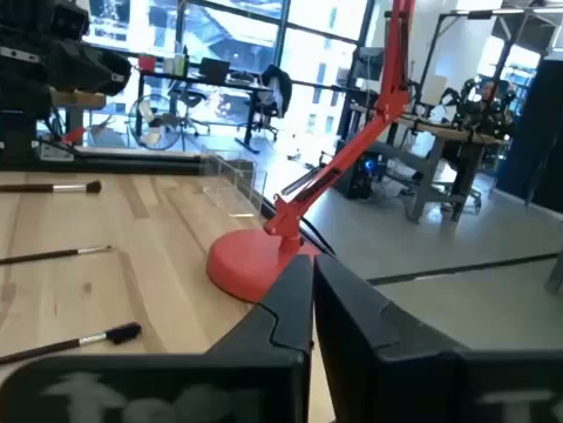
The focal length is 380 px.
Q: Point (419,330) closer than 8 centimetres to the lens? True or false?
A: True
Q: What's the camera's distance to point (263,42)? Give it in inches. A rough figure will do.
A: I'd estimate 191 inches.
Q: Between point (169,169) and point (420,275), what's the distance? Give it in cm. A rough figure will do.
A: Estimated: 204 centimetres.
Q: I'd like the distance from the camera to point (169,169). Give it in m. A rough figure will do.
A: The camera is 0.75 metres from point (169,169).
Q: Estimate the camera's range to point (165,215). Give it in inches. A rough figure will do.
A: Roughly 23 inches from the viewpoint.
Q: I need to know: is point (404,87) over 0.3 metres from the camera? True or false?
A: True
